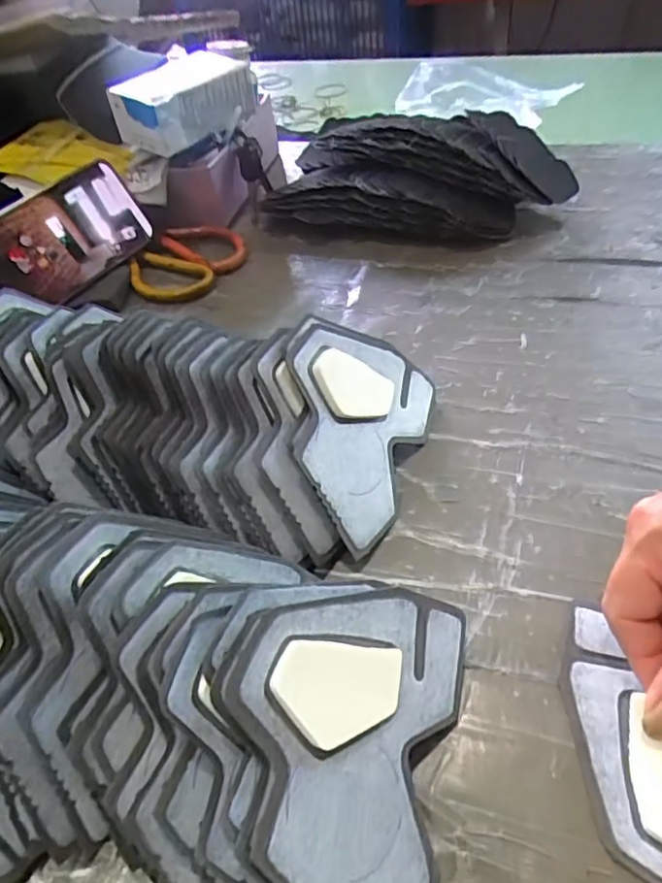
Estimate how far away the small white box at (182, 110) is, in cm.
50.3
